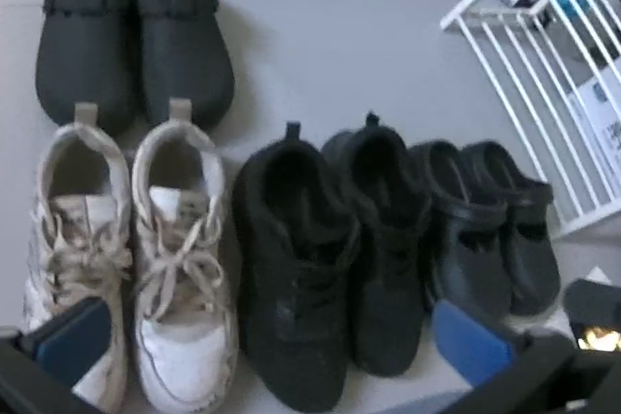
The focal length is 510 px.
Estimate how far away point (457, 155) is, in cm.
66.5
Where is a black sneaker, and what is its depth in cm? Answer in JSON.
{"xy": [288, 309], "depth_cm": 48.3}
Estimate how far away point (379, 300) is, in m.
0.525
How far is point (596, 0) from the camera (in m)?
0.931
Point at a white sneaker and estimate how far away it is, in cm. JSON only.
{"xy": [186, 324], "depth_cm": 45.1}
